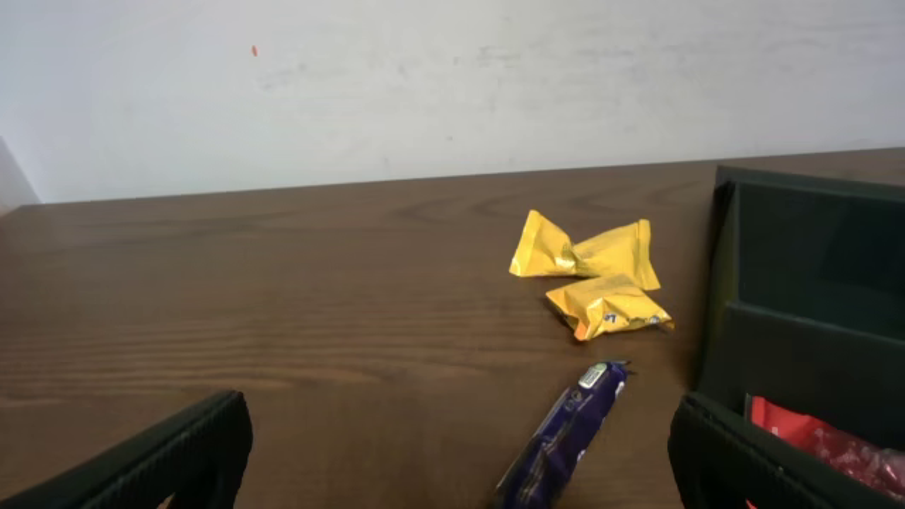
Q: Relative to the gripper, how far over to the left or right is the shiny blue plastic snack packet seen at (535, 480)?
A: Estimate: 0.038 m to the right.
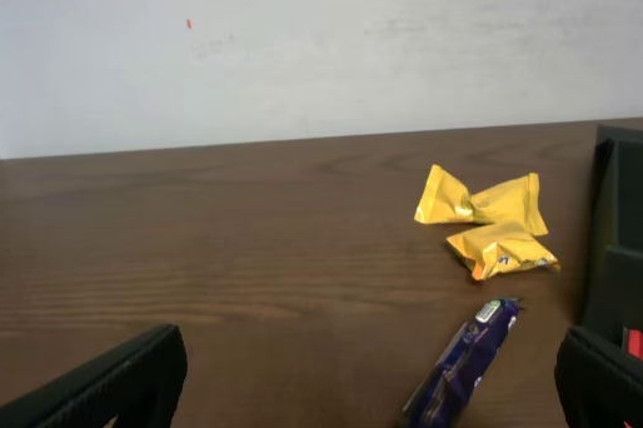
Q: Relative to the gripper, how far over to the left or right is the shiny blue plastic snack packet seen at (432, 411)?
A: Estimate: 0.035 m to the right.
